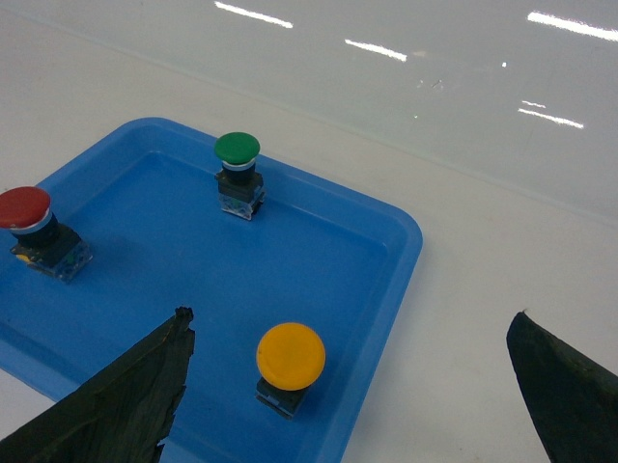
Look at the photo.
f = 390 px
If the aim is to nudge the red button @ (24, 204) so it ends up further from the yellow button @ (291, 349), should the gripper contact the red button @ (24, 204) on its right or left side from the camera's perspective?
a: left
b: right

b

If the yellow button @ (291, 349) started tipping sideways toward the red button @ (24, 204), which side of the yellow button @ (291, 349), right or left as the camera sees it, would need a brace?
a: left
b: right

a

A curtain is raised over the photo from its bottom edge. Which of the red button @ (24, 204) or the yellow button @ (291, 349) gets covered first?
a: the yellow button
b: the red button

a

